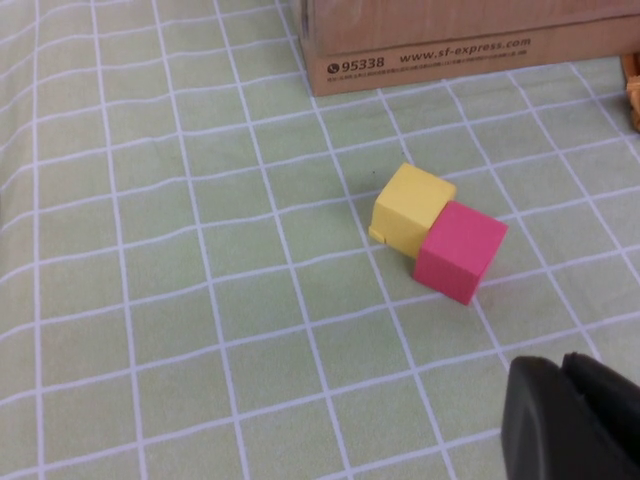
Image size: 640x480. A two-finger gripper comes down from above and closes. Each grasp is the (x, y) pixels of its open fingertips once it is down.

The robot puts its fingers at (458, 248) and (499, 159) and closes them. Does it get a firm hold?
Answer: No

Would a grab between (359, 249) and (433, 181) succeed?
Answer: Yes

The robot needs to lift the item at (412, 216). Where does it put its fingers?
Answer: [[363, 219], [498, 277]]

